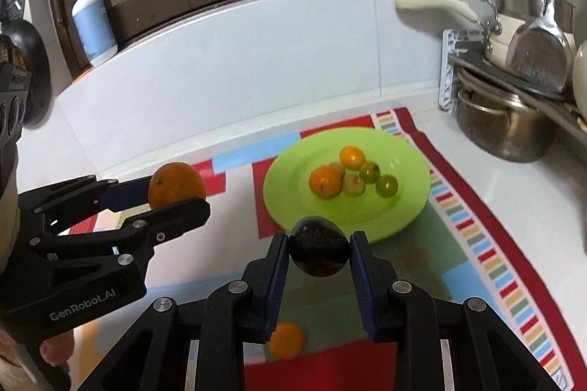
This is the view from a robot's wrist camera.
Operator: What is the direct line distance between the dark round fruit at x=318, y=247 and the smaller orange at x=288, y=338? A rough figure will do.
Robot: ~13 centimeters.
Operator: Jaw opening for the dark round fruit at x=318, y=247? A rough figure will do.
Robot: ~3 centimeters.
Operator: The metal pot at x=514, y=144 or the smaller orange at x=288, y=338: which one is farther away from the camera?
Robot: The metal pot.
